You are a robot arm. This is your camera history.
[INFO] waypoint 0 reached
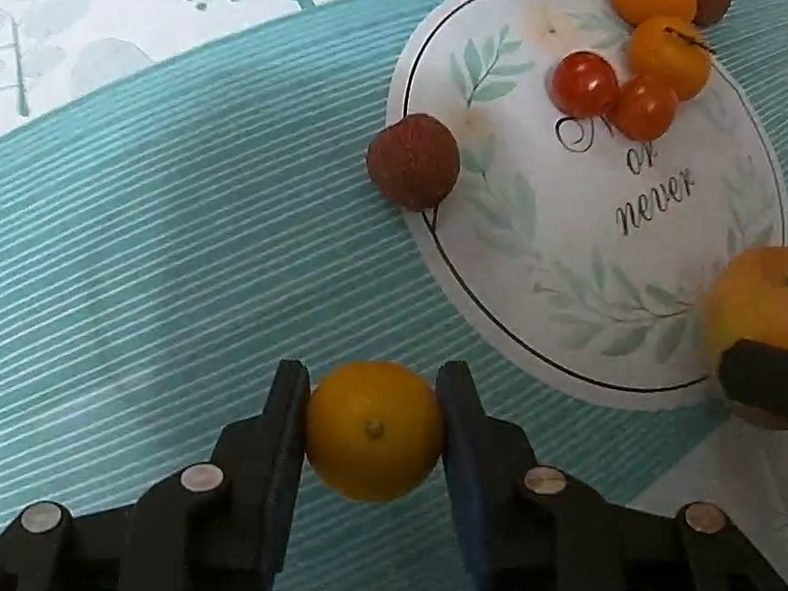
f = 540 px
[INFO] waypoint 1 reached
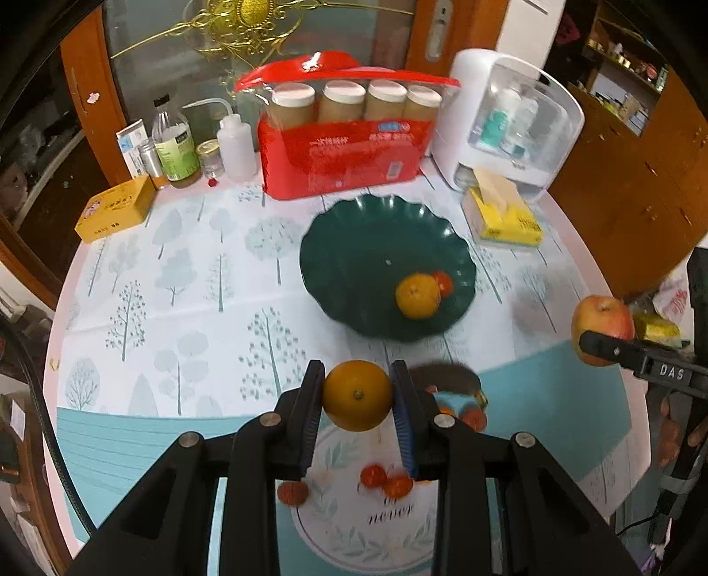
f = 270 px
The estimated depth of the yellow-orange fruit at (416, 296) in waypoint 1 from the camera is 30.1 centimetres.
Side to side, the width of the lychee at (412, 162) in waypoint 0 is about 2.9 centimetres.
